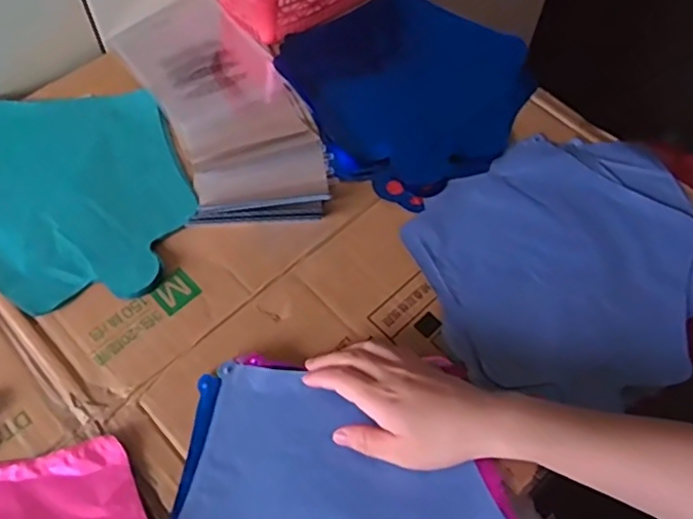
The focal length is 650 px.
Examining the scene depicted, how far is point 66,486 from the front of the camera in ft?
1.476

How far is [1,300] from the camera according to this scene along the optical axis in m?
0.526

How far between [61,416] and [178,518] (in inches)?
4.71

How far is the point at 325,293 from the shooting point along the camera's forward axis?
0.540 metres

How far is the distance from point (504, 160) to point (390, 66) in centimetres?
16.3

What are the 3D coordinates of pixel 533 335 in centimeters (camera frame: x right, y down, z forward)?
(15.4, 6.3, 53.6)

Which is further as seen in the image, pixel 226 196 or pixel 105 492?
pixel 226 196

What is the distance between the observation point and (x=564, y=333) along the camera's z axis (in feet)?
1.778

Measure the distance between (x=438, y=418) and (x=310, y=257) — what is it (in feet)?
0.610

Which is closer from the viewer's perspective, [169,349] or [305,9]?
[169,349]

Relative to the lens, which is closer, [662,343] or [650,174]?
[662,343]

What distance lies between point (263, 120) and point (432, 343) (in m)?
0.270

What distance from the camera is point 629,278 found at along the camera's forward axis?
57.1 cm

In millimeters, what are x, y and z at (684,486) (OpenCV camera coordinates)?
(221, 149, 427)

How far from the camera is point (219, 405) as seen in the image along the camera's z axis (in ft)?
1.582

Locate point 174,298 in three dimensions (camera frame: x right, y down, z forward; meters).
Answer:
(-0.141, 0.032, 0.532)

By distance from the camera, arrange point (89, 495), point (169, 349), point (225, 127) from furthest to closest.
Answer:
point (225, 127)
point (169, 349)
point (89, 495)

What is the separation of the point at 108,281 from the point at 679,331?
1.562 ft

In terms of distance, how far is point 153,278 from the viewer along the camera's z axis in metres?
0.536

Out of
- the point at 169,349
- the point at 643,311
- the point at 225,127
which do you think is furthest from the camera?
the point at 225,127

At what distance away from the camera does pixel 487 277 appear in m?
0.560

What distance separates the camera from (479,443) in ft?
1.390

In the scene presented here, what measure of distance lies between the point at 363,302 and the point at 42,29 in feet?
1.441
